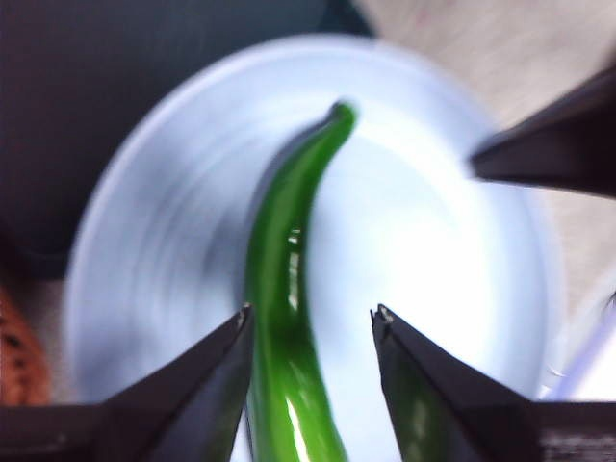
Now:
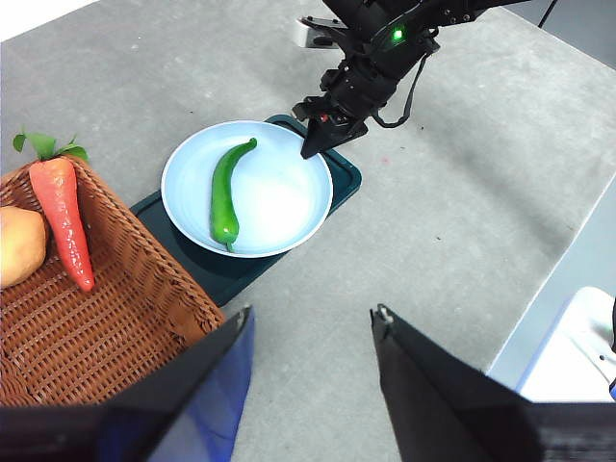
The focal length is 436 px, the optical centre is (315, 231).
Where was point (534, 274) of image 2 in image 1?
[599, 263]
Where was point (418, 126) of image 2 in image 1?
out of view
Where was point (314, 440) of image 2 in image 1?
out of view
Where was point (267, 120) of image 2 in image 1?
out of view
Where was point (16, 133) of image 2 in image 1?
out of view
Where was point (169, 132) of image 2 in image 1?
out of view
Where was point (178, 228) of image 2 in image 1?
out of view
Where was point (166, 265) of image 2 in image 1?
out of view
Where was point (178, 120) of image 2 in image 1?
out of view
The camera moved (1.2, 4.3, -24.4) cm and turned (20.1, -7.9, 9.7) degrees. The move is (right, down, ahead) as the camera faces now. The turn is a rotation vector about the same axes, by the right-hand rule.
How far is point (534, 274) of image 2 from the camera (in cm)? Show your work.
Same point in image 1: (599, 263)
Lens distortion: small
Corrected for the turn = (599, 263) rotated by (-20.1, 7.9, -9.7) degrees = (737, 374)
Parallax in x = 737 - 534 = 203 px
Pixels from centre = 737 - 315 = 422 px
Depth = (focal length * move right - pixels from centre * move ahead) / parallax = (436 * 1.2 - 422 * (-24.4)) / 203 = (523.2 - (-10296.8)) / 203 = 10820 / 203 = 53.3 cm
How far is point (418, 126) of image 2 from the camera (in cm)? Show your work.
Same point in image 1: out of view, so can't triangulate
Estimated depth ~ 64.6 cm
